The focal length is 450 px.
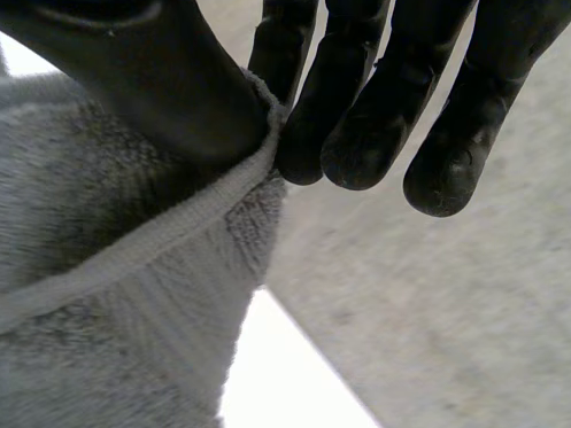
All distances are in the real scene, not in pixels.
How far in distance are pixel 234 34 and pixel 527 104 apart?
503 millimetres

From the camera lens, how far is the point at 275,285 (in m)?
0.772

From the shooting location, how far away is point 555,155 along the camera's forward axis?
1.975 feet

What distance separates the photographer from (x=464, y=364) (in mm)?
641

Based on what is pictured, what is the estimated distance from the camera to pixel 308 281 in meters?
0.747

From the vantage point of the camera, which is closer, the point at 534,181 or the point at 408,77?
the point at 408,77

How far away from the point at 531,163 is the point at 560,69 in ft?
0.434

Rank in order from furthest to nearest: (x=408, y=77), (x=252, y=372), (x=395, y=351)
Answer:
(x=395, y=351), (x=252, y=372), (x=408, y=77)

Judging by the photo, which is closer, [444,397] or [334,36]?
[334,36]

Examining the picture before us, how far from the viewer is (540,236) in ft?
1.988

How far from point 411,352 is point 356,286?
0.424 ft

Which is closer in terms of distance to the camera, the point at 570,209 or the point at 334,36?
the point at 334,36

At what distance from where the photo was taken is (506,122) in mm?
629

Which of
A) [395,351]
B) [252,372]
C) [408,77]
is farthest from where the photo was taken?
[395,351]

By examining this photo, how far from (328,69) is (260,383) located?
1.705 ft

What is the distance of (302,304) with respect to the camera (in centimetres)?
75.0

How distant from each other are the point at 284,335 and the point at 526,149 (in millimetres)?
443

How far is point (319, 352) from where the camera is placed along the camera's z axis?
72.9 cm

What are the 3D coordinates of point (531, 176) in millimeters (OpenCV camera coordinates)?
(340, -52, 613)

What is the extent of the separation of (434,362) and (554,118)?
38.3 cm

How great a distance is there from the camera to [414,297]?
0.675 metres

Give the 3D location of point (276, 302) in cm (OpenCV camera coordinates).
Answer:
(-1.5, 14.7, 75.0)

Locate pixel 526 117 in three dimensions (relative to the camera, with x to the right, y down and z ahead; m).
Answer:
(0.336, -0.134, 0.619)
